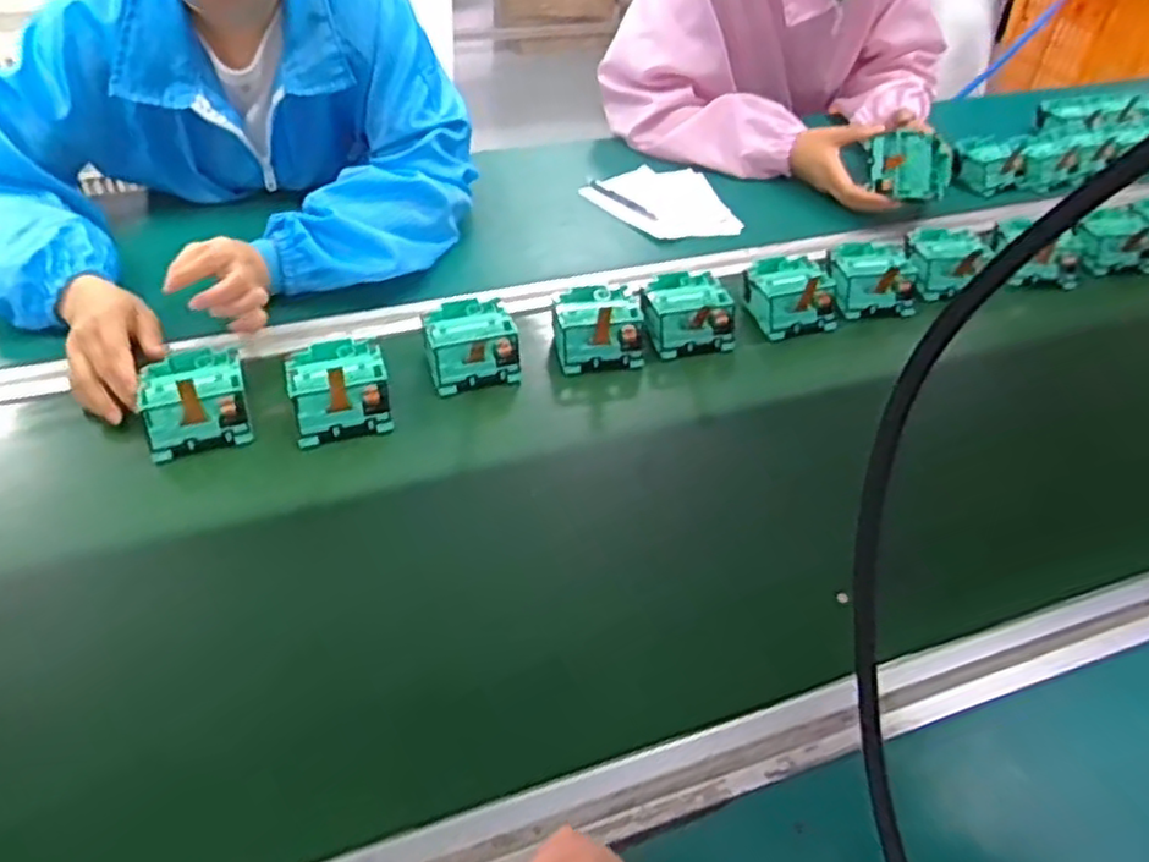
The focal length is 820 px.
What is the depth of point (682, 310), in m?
0.72
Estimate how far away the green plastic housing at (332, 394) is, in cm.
65.7
